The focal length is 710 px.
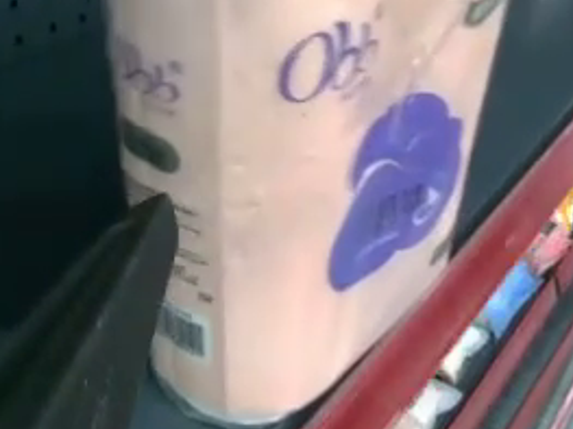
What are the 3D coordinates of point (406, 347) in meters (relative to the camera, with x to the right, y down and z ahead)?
(0.056, 0.063, 0.322)

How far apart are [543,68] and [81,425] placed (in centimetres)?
51.4

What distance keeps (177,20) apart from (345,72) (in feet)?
0.166

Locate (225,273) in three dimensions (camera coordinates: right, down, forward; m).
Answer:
(-0.018, 0.019, 0.228)

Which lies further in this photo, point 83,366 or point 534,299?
point 534,299

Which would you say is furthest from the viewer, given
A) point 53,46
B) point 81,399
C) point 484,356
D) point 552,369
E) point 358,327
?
point 552,369

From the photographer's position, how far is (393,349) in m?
0.317

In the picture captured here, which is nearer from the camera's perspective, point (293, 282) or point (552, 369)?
point (293, 282)

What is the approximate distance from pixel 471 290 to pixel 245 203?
200 millimetres

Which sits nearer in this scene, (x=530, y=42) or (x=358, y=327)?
(x=358, y=327)

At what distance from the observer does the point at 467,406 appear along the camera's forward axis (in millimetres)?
815

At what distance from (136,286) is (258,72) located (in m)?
0.092

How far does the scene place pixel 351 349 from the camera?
0.959ft

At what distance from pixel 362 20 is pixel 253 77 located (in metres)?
0.036

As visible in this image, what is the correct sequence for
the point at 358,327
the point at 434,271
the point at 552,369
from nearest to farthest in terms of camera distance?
the point at 358,327
the point at 434,271
the point at 552,369

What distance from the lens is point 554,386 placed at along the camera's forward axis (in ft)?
4.683

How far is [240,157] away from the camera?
20.2cm

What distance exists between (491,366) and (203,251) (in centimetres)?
72.3

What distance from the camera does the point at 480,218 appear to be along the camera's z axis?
39.3 cm

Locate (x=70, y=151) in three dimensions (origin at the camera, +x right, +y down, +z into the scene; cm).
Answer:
(-11.7, -3.4, 41.9)

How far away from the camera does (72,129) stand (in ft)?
1.415

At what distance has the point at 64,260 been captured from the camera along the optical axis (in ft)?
1.173

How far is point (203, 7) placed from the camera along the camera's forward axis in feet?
0.576
